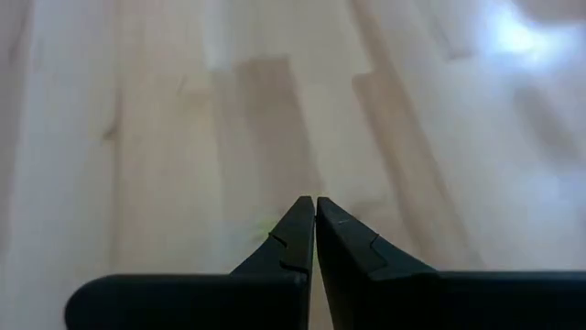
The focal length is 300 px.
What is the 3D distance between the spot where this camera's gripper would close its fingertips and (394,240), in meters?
0.042

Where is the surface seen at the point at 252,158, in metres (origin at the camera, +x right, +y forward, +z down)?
(-0.018, 0.140, -0.003)

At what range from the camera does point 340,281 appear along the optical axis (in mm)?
76

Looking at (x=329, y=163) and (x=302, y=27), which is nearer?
(x=329, y=163)

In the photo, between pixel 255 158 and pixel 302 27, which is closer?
pixel 255 158

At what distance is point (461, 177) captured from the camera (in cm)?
14.0

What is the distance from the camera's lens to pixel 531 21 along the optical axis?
0.587 feet

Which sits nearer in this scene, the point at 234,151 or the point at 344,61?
the point at 234,151

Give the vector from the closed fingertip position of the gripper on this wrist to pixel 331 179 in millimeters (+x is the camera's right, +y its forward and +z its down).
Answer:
(8, 28, -12)

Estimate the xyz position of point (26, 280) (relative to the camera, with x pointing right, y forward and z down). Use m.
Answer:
(-0.105, 0.117, 0.046)

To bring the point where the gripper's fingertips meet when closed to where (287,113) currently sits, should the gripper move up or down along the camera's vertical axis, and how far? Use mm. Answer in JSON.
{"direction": "up", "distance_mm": 44}

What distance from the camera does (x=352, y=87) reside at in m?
0.157

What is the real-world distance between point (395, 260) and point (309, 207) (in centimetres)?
3.7

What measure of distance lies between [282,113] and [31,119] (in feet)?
0.399

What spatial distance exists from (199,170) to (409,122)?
10.6cm

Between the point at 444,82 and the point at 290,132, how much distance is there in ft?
0.291

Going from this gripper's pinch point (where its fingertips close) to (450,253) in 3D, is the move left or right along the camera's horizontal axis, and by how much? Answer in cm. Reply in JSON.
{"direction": "right", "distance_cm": 5.8}

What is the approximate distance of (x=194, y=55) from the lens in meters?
0.160

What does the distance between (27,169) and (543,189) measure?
0.785 feet

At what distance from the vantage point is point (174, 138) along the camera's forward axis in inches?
5.59

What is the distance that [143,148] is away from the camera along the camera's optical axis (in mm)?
140

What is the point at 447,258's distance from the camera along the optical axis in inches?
4.98

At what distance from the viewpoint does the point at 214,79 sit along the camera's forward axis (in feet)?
0.509

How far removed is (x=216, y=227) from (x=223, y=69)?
0.273 ft

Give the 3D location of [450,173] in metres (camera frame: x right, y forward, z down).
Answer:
(0.076, 0.141, 0.005)
